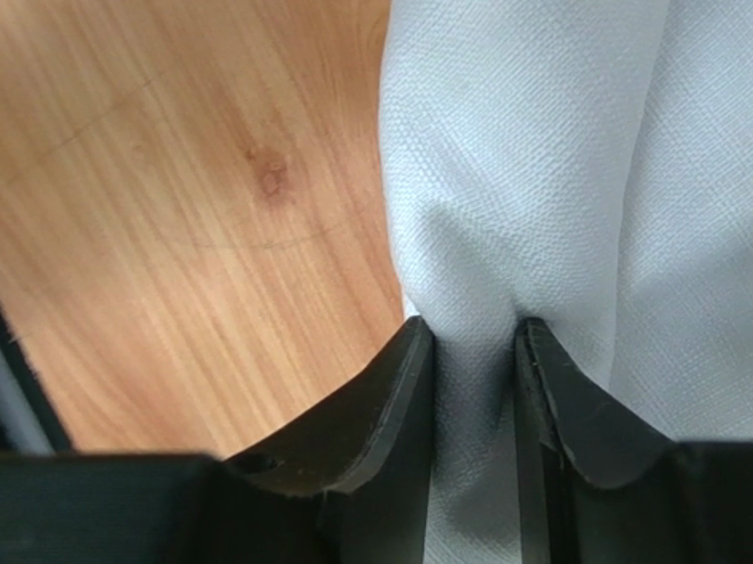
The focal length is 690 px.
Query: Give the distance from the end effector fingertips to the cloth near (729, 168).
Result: 0.064m
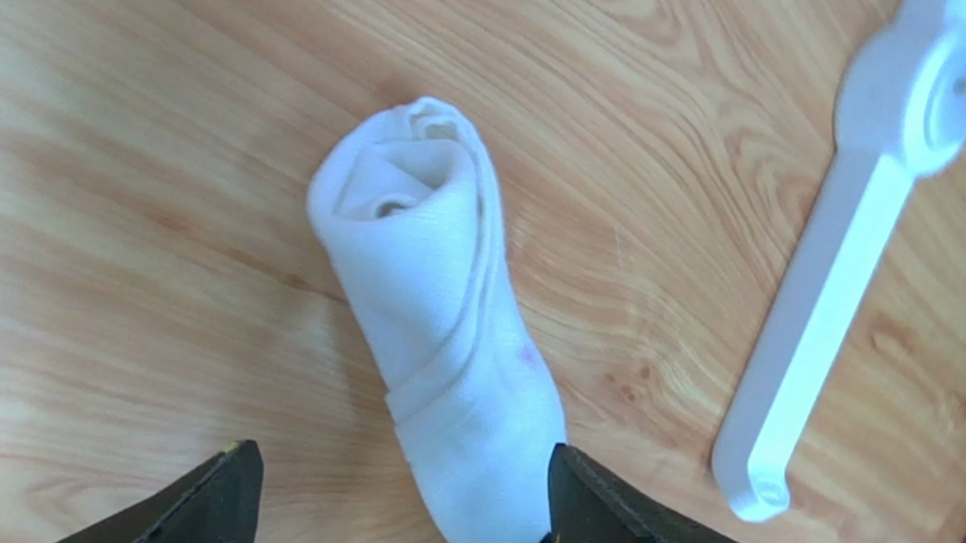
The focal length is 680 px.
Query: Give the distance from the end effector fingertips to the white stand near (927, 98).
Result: 0.258m
